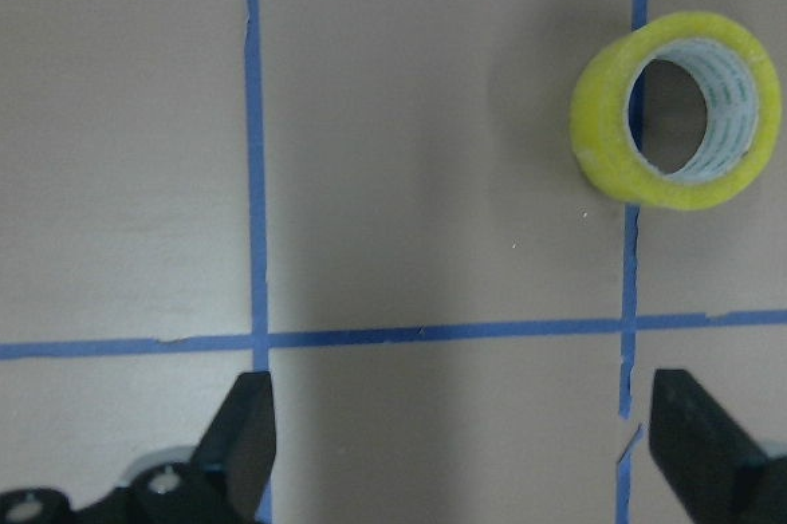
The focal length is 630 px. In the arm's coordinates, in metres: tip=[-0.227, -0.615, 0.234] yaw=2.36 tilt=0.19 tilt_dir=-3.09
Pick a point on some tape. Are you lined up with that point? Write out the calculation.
Tape: at (595, 145)
Spot straight below the gripper: (395, 271)
Offset right in the picture ≈ 0.113 m
Offset up in the picture ≈ 0.075 m
Picture right, in the arm's axes = (cos(yaw), sin(yaw)) = (cos(2.36), sin(2.36)) = (-0.710, 0.704)
Picture up, in the arm's axes = (-sin(yaw), cos(yaw)) = (-0.704, -0.710)
Move = offset right * picture right + offset up * picture up = 0.113 * (-0.710, 0.704) + 0.075 * (-0.704, -0.710) = (-0.133, 0.026) m
New position = tip + move = (-0.227, -0.615) + (-0.133, 0.026) = (-0.360, -0.589) m
Distance to move = sqrt((-0.133)^2 + 0.026^2) = 0.136 m
Lined up (within 0.02 m)? 0.136 >= 0.02, so no
